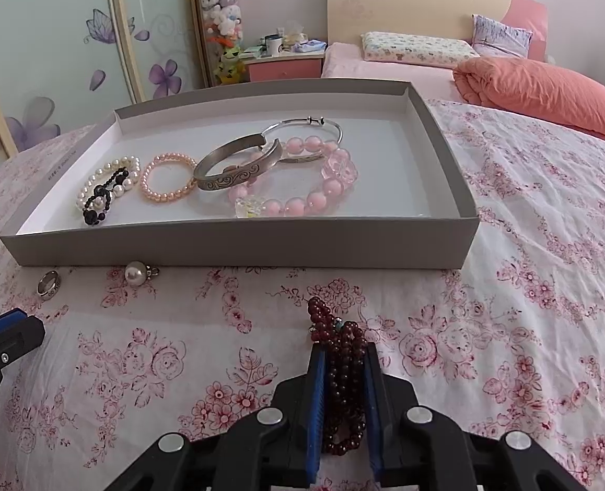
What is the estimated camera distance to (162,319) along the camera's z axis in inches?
5.74

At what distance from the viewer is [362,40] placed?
1724 millimetres

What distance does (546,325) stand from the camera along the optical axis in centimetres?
11.9

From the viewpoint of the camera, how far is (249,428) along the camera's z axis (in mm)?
67

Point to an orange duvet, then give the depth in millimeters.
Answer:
[548,92], 754 millimeters

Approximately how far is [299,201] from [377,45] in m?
1.674

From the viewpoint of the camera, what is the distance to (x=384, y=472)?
55 millimetres

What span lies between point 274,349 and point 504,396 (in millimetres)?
99

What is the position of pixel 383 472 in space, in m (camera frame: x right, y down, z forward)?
(0.016, 0.049, 0.055)

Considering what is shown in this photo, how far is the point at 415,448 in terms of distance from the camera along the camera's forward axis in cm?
5.9

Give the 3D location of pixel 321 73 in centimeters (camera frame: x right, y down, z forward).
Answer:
(7.9, -100.0, 167.9)

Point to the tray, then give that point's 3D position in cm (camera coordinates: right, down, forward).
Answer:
(240,249), at (-2.9, 0.1, 15.0)

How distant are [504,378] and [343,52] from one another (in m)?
1.893

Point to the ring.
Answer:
(49, 283)

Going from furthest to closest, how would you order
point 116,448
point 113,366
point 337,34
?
point 337,34
point 113,366
point 116,448

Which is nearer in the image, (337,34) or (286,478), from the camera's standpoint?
(286,478)

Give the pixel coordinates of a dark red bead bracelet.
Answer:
(342,379)

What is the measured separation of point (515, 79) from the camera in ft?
2.597

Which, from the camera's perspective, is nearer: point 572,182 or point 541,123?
point 572,182

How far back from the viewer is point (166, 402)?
0.116 meters

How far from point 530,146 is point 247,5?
85.22 inches
